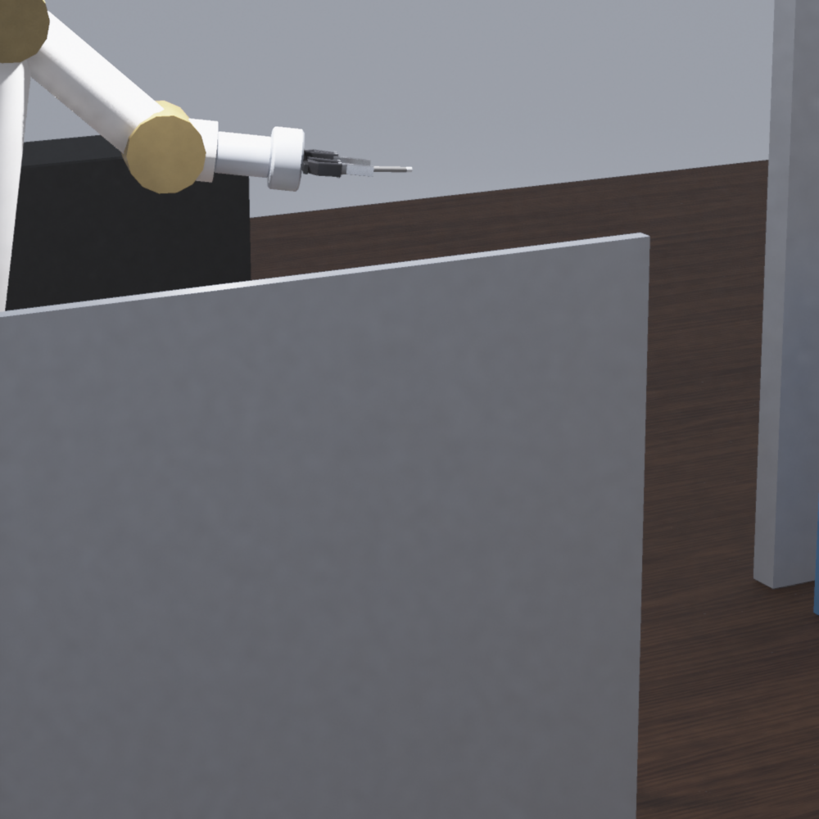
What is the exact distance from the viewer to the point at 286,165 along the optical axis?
3.506 m

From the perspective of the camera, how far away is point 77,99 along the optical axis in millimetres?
3437

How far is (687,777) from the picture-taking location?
4339 mm

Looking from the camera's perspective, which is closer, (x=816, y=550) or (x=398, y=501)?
(x=398, y=501)

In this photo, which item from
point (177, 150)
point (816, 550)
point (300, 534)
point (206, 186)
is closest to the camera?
point (300, 534)

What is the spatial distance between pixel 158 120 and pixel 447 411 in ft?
2.438

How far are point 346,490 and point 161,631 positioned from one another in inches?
9.90

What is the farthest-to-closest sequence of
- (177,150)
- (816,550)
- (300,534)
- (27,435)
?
(816,550)
(177,150)
(300,534)
(27,435)

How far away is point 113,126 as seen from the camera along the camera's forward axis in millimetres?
3461

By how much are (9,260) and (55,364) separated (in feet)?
2.678

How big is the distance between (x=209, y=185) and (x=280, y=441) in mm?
2549

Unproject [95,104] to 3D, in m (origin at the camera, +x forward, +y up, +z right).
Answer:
(3.441, 0.392, -0.403)

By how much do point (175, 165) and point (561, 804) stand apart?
0.977 m

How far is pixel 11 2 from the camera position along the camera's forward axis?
3.350 meters

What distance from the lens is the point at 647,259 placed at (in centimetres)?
300.2

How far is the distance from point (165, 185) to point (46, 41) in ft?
0.796

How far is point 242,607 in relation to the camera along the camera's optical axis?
113.00 inches

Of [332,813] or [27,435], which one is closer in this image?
[27,435]

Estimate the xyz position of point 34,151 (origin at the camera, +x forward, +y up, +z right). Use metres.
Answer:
(5.276, 0.507, -0.737)

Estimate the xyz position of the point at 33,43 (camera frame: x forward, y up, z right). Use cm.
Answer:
(336.9, 46.0, -47.3)

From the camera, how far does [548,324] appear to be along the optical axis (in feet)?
9.719

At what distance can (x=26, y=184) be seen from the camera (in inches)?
202.73
